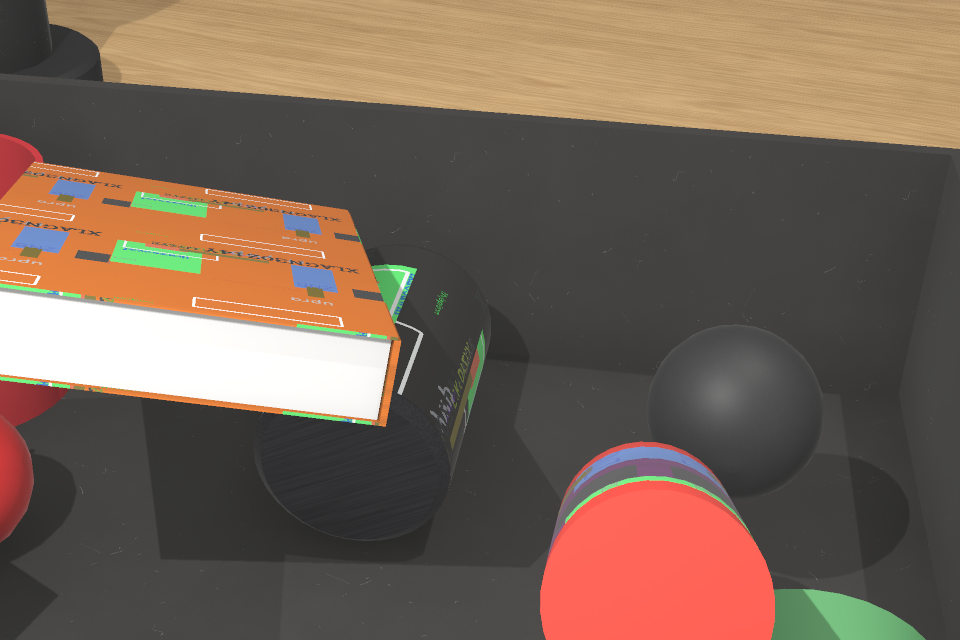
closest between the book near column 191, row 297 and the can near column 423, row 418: book
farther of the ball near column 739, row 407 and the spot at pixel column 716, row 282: spot at pixel column 716, row 282
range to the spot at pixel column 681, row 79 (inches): 36.9
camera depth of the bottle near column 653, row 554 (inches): 11.6
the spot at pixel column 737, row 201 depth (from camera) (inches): 22.4
